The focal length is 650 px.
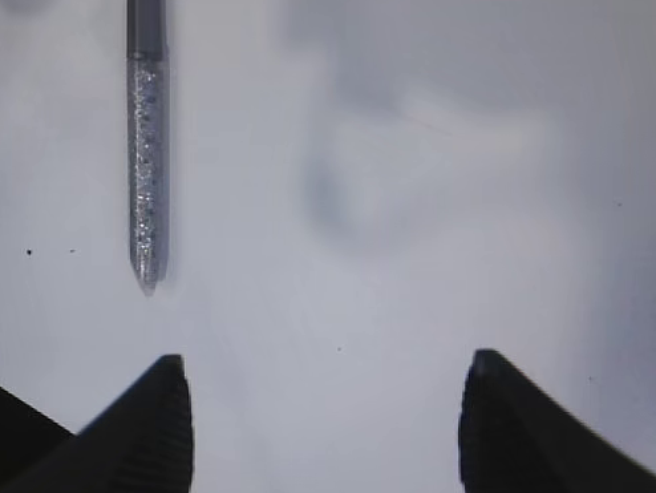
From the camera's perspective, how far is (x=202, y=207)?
0.279 m

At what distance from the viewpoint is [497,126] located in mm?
255

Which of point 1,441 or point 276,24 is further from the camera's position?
point 1,441

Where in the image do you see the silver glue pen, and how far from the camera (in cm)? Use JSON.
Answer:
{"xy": [144, 125], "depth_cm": 26.2}

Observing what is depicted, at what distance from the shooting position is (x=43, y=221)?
0.952 feet

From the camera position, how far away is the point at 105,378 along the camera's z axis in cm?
30.3

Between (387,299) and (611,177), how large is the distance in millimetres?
101

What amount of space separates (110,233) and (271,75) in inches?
3.91

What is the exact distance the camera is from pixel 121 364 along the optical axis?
0.986ft

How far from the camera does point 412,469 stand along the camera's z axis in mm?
292

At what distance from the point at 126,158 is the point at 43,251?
0.060 meters

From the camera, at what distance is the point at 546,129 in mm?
253

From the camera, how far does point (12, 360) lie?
12.11 inches

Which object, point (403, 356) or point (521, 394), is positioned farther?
point (403, 356)

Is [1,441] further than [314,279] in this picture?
Yes

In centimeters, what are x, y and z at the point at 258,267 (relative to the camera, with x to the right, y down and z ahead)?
(-3.0, 0.9, 28.2)

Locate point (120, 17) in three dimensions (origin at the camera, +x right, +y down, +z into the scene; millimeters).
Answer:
(-85, -93, 265)

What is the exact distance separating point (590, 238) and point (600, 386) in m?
0.063
